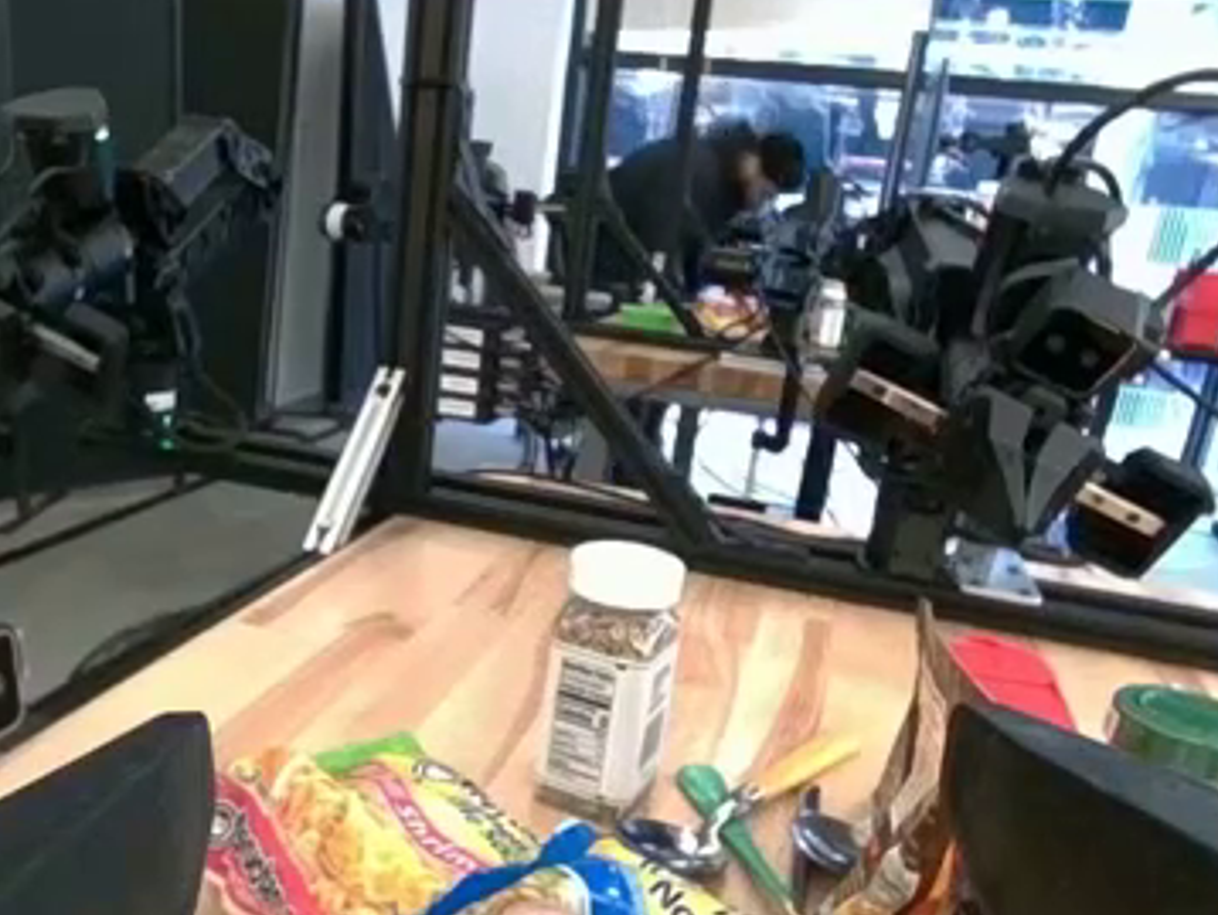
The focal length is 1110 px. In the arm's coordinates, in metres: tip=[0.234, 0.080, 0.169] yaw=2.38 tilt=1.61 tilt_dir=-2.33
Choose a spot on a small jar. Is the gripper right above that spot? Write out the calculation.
Small jar: at (617, 627)
Spot straight below the gripper: below the picture
Error right in the picture ≈ 0.038 m
Error up in the picture ≈ 0.298 m
Picture right, in the arm's axes = (cos(yaw), sin(yaw)) = (cos(2.38), sin(2.38)) = (-0.724, 0.690)
Picture up, in the arm's axes = (-sin(yaw), cos(yaw)) = (-0.690, -0.724)
Move = error right × picture right + error up × picture up = 0.038 × (-0.724, 0.690) + 0.298 × (-0.690, -0.724) = (-0.233, -0.190) m
Goal = tip + move = (0.234, 0.080) + (-0.233, -0.190) = (0.001, -0.110) m
Length of the move = √((-0.233)² + (-0.190)²) = 0.301 m
Lined up (within 0.02 m)? 0.301 ≥ 0.02, so no
